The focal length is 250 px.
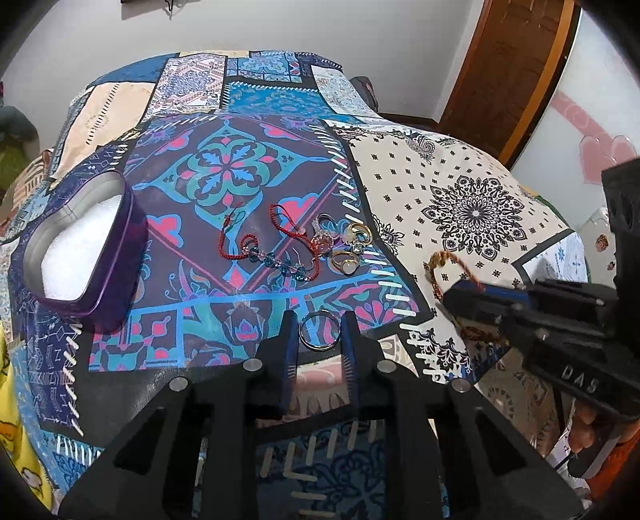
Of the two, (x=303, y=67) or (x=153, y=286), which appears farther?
(x=303, y=67)

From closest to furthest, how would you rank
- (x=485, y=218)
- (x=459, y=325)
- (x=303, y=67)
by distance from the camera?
(x=459, y=325) < (x=485, y=218) < (x=303, y=67)

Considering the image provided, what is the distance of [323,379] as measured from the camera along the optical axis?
10.7 cm

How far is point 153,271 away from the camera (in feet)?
0.39

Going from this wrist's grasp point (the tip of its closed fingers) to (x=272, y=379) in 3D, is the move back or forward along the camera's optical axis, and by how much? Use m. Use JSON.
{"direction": "back", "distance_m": 0.056}

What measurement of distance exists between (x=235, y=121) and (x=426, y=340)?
0.785 feet

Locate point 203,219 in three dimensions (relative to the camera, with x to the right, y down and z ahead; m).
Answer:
(-0.076, -0.025, 0.145)

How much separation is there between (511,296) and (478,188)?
15.1cm

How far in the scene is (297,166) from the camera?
0.584 ft

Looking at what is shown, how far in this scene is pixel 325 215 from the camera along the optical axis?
17.2 centimetres

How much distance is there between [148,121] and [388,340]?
318 mm

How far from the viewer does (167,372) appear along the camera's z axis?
8.7 centimetres

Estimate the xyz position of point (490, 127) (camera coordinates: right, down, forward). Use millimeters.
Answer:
(1242, -951, 1294)

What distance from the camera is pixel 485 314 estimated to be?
0.355ft

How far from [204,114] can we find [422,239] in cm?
25.2

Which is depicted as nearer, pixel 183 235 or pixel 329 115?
pixel 183 235

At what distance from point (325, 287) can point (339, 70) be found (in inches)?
28.04

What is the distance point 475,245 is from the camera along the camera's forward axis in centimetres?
17.9

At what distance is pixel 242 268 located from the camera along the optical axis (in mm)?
133

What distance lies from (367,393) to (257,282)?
3.36 inches

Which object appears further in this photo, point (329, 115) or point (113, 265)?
point (329, 115)

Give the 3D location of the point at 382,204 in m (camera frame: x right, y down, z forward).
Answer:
(0.051, -0.044, 0.196)

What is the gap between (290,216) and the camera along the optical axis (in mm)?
162

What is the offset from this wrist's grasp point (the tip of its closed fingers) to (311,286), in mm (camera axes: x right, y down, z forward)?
(-5, -18, 11)

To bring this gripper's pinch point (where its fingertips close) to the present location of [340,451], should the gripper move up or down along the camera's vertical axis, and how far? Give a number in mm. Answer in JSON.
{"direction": "down", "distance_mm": 51}

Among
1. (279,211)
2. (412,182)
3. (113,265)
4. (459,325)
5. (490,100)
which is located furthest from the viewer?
(490,100)

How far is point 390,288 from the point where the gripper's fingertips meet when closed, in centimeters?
4.8
